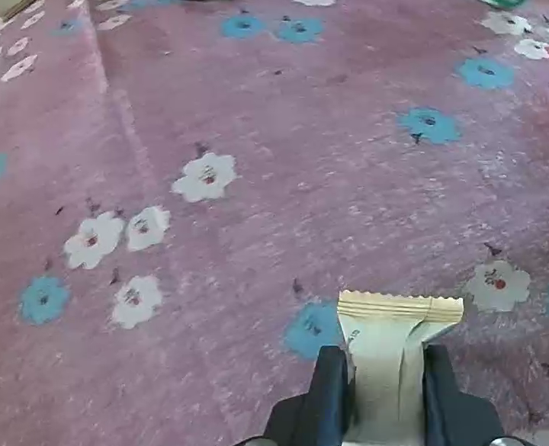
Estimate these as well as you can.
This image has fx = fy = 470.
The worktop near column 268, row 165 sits 17.8 cm from the camera.
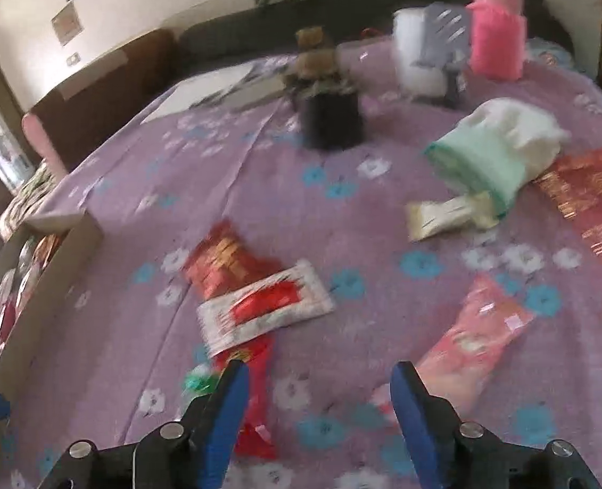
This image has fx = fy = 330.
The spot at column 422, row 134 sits 27.8 cm from the camera.
